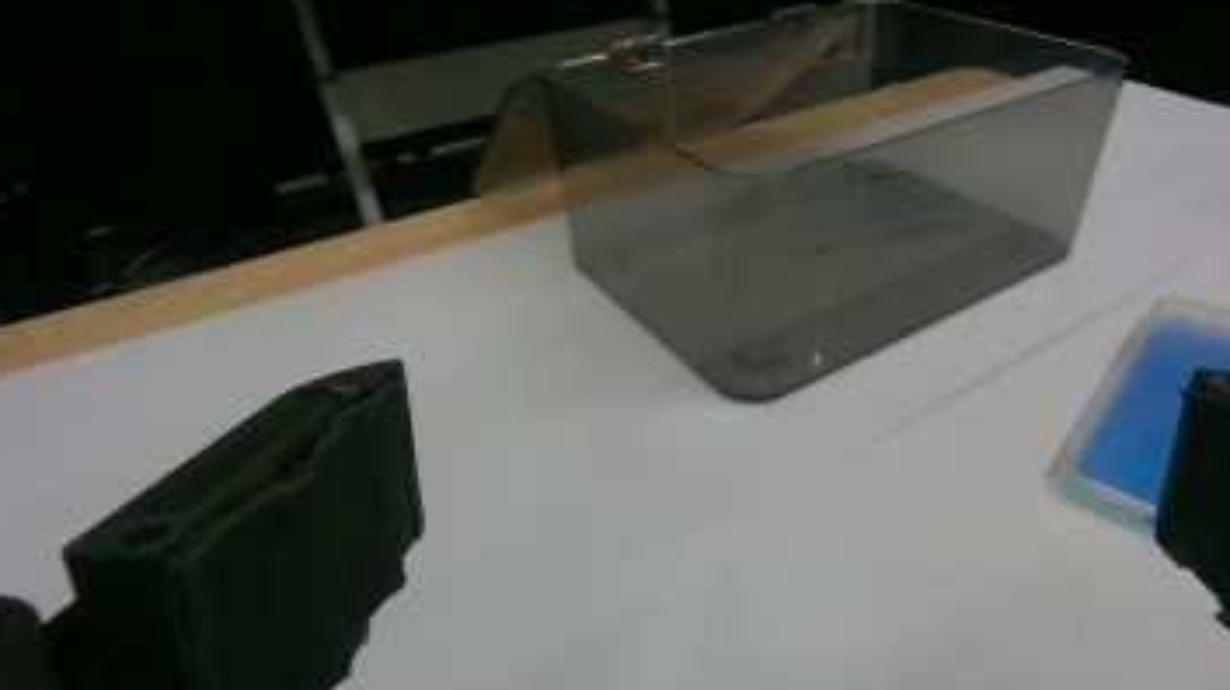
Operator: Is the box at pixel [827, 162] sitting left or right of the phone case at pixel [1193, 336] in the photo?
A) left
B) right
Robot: A)
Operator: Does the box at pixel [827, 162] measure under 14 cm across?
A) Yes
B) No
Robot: B)
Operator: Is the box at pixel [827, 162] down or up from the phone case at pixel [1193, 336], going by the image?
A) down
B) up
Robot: B)
